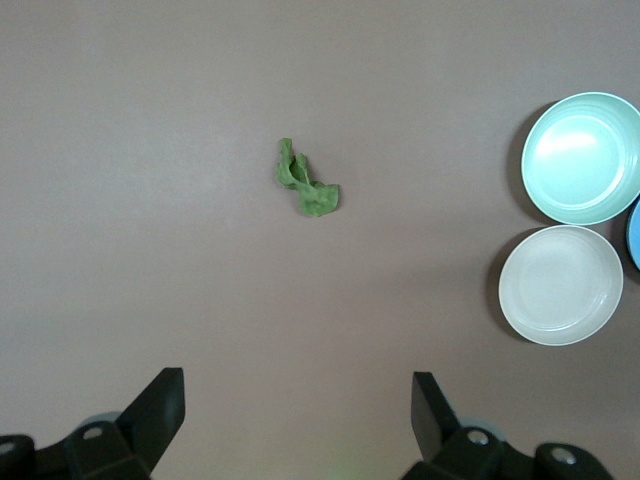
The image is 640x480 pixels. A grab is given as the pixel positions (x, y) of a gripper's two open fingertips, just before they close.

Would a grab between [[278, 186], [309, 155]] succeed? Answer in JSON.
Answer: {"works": true}

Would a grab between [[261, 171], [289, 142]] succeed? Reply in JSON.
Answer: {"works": false, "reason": "slips"}

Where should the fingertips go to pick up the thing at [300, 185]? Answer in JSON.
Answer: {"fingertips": [[288, 195], [315, 165]]}

